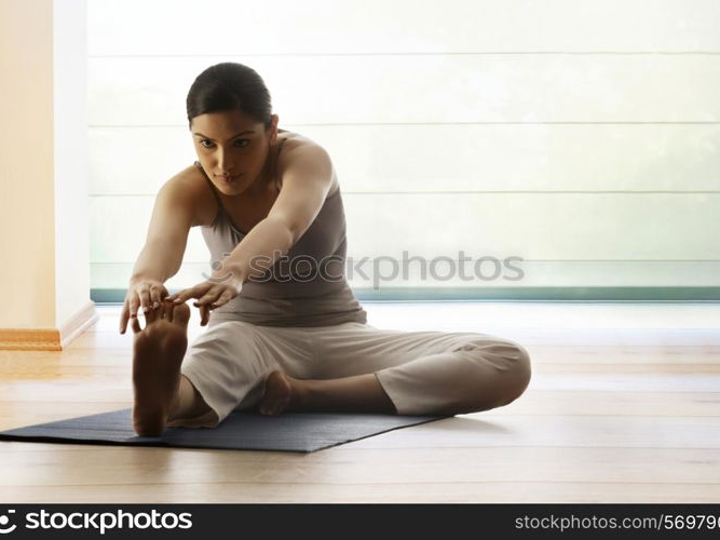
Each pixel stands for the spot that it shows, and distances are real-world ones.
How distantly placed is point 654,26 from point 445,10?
0.85 m

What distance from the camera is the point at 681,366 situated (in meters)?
6.37

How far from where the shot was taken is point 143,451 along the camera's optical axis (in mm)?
4126

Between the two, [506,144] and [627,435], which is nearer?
[627,435]

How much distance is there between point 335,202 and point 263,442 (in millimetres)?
1059

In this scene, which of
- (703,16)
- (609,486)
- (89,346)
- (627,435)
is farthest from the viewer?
(703,16)

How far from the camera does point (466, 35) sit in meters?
8.73

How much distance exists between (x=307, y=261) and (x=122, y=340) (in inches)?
88.0

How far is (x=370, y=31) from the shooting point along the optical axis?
8727 mm

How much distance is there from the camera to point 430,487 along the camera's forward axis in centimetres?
369

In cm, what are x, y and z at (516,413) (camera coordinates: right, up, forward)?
(36, -33, 500)

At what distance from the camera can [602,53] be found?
8.76 metres

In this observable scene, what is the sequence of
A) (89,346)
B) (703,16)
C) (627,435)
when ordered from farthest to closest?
(703,16) → (89,346) → (627,435)

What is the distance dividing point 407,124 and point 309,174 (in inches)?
163

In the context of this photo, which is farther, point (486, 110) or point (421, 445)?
point (486, 110)

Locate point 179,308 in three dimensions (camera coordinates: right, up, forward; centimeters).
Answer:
(-32, -7, 391)

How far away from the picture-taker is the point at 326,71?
877 centimetres

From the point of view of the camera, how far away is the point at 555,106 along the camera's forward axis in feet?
29.0

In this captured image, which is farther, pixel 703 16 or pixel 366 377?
pixel 703 16

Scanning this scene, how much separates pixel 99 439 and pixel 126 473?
47cm

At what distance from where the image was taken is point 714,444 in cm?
441

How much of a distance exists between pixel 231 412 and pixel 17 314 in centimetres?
228

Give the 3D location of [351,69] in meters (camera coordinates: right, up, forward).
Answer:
(-0.03, 0.81, 8.77)
